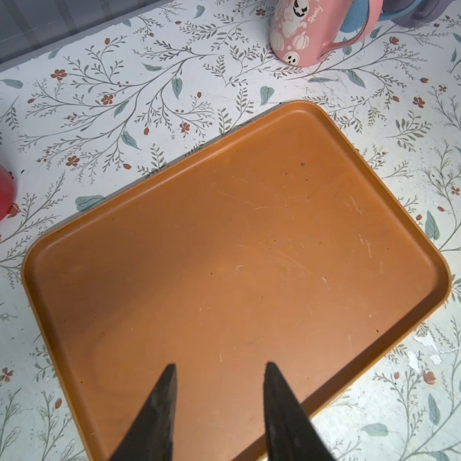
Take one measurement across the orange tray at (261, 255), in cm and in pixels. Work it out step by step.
True span: about 38.3 cm
Opposite edges: (65, 393), (403, 208)
Span in pixels = sqrt((403 - 65)^2 + (393 - 208)^2) = 385 px
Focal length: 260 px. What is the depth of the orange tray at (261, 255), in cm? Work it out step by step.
Depth = focal length * true span / span in pixels = 260 * 38.3 / 385 = 25.9 cm
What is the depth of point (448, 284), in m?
0.267
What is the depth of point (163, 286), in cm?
26.5
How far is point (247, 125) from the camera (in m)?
0.314
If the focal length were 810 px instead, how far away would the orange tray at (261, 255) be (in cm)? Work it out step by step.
Depth = focal length * true span / span in pixels = 810 * 38.3 / 385 = 80.6 cm
